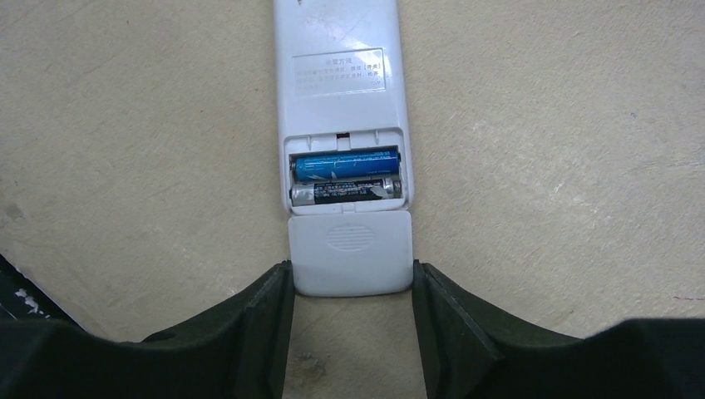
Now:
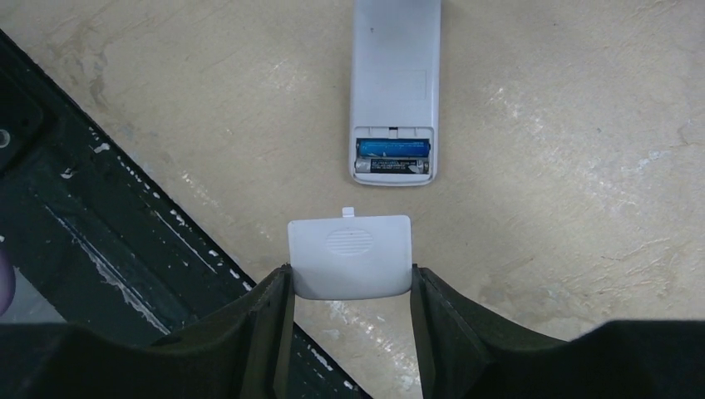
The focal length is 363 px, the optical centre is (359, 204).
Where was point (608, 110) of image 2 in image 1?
[641, 88]
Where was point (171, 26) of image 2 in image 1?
[24, 27]
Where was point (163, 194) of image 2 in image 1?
[9, 268]
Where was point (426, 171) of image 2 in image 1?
[398, 194]
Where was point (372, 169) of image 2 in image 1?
[317, 198]
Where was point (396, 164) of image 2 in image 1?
[353, 187]
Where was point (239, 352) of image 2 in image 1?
on the gripper
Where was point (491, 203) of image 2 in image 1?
[500, 232]
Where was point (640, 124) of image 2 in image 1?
[689, 101]
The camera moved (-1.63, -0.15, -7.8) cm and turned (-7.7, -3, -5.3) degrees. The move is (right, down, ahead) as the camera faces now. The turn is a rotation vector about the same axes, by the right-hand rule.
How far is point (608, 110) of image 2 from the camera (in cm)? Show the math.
Same point in image 1: (641, 88)
Lens distortion: small
Without the rotation = (641, 88) rotated by (7.7, 3, 5.3) degrees = (702, 56)
Shift in x = 702 - 608 = 94 px
Pixels from centre = 702 - 359 = 343 px
Depth = (focal length × move right - pixels from centre × move ahead) / shift = (363 × (-1.63) - 343 × (-7.8)) / 94 = (-591.69 - (-2675.4)) / 94 = 2083.71 / 94 = 22.2 cm
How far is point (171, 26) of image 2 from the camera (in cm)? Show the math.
Same point in image 1: (24, 27)
Lens distortion: small
Without the rotation = (24, 27) rotated by (7.7, 3, 5.3) degrees = (52, -59)
Shift in x = 52 - 171 = -119 px
Pixels from centre = 52 - 359 = -307 px
Depth = (focal length × move right - pixels from centre × move ahead) / shift = (363 × (-1.63) - (-307) × (-7.8)) / (-119) = (-591.69 - 2394.6) / (-119) = -2986.29 / (-119) = 25.1 cm
